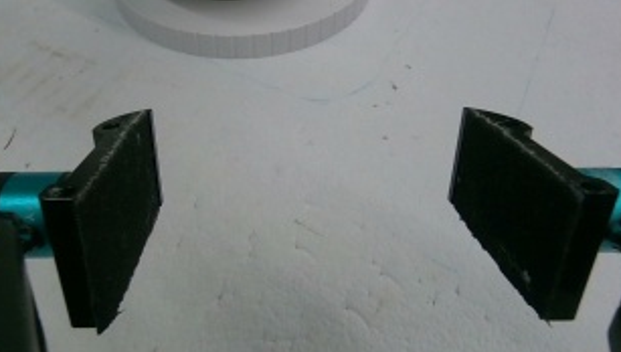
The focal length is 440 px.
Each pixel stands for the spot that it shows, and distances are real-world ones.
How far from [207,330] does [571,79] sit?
218 mm

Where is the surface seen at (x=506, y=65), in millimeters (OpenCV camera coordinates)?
(104, -59, 243)

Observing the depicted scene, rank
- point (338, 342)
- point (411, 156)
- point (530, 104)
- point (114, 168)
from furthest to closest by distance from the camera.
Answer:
point (530, 104) → point (411, 156) → point (338, 342) → point (114, 168)

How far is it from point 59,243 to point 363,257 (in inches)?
4.67

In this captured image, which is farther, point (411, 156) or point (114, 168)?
point (411, 156)

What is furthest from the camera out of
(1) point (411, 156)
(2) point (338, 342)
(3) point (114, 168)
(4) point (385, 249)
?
(1) point (411, 156)

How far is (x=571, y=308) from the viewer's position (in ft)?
0.284

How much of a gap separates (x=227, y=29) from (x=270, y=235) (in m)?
0.122

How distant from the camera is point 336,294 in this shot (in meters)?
0.161

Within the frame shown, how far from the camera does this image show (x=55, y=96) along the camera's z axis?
8.38 inches

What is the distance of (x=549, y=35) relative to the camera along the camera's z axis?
10.29 inches

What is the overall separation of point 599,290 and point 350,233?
3.54 inches

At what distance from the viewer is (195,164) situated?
7.55 inches

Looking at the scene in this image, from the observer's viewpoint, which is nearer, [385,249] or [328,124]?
[385,249]

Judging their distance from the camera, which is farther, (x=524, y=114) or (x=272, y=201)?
(x=524, y=114)

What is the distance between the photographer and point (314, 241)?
6.81 inches

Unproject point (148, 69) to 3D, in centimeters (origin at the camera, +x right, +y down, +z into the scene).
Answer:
(-8.7, -5.7, 22.8)

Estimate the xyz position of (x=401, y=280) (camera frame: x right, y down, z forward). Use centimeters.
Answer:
(3.3, 3.8, 16.6)

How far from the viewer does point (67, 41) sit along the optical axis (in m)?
0.240

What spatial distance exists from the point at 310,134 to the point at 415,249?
0.070 m

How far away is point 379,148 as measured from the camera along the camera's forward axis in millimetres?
203

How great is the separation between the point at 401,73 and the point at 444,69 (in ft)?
0.077

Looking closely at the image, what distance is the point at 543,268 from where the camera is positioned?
8.6 centimetres
